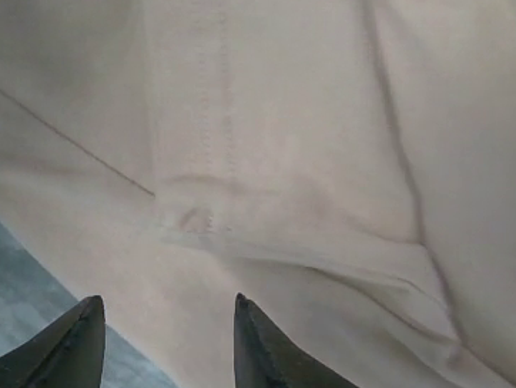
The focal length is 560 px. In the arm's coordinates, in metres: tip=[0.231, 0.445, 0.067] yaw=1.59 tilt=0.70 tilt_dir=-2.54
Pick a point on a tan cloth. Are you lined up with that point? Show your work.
Tan cloth: at (335, 111)
Going straight down, the gripper lands at: (231, 258)
Error right in the image ≈ 0.031 m
Error up in the image ≈ 0.049 m
Image right, in the arm's axes = (cos(yaw), sin(yaw)) = (cos(1.59), sin(1.59)) = (-0.019, 1.000)
Image up, in the arm's axes = (-sin(yaw), cos(yaw)) = (-1.000, -0.019)
Move = error right * image right + error up * image up = 0.031 * (-0.019, 1.000) + 0.049 * (-1.000, -0.019) = (-0.050, 0.030) m
New position = tip + move = (0.231, 0.445) + (-0.050, 0.030) = (0.181, 0.475) m
Length of the move = sqrt((-0.050)^2 + 0.030^2) = 0.058 m
Lined up (within 0.02 m)? 0.058 >= 0.02, so no
